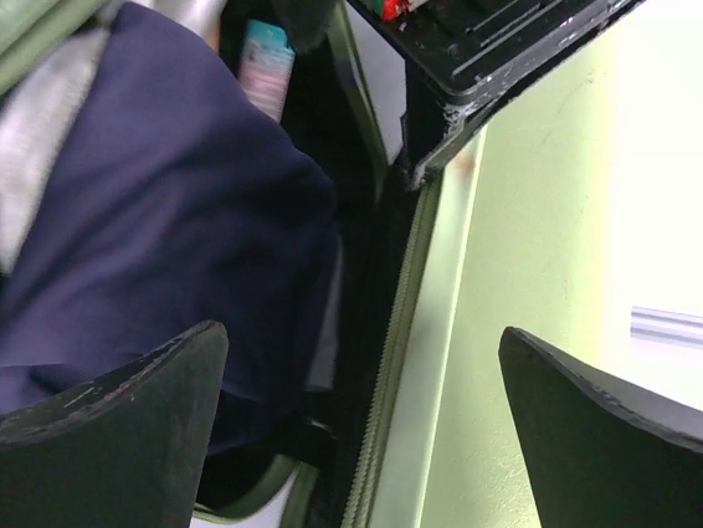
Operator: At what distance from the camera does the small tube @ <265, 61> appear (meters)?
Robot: 0.441
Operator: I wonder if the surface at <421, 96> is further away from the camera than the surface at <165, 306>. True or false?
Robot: False.
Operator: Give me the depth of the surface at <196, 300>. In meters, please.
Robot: 0.323
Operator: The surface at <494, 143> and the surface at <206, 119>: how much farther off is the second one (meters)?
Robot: 0.073
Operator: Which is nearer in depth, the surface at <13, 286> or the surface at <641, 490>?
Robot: surface at <641, 490>
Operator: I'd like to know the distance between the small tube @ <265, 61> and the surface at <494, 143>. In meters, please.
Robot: 0.284
